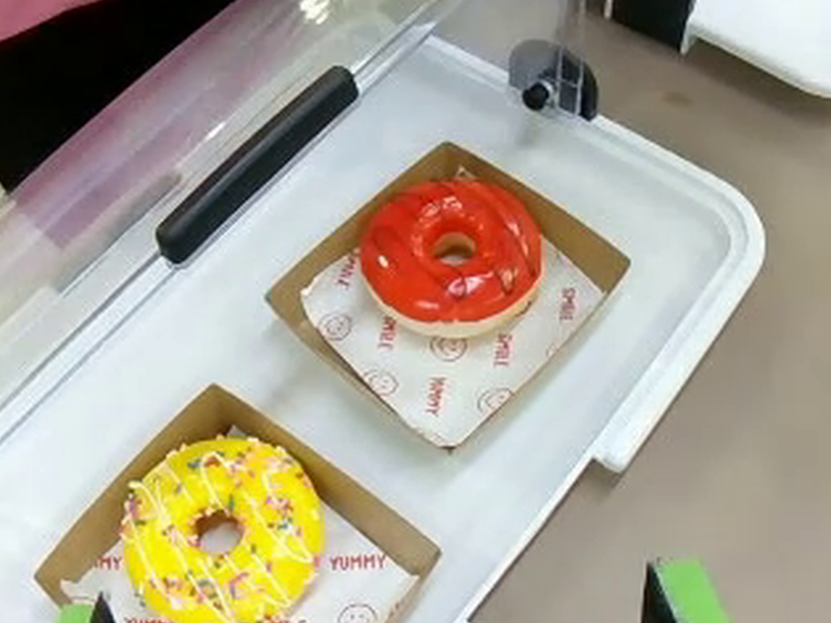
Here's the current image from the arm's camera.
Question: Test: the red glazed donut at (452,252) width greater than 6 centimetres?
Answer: yep

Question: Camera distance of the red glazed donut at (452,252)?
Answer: roughly 50.0 centimetres

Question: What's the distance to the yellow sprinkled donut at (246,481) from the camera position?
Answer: roughly 43.1 centimetres

